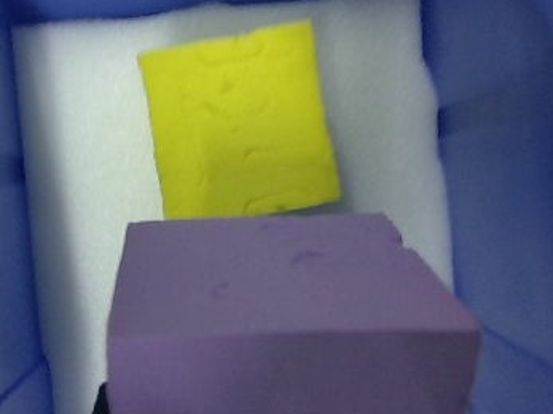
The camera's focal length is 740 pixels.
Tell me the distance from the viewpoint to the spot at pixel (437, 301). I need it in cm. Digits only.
12.3
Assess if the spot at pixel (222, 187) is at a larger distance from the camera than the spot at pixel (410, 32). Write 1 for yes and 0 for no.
0
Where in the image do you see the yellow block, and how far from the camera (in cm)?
(239, 139), 24.2 cm
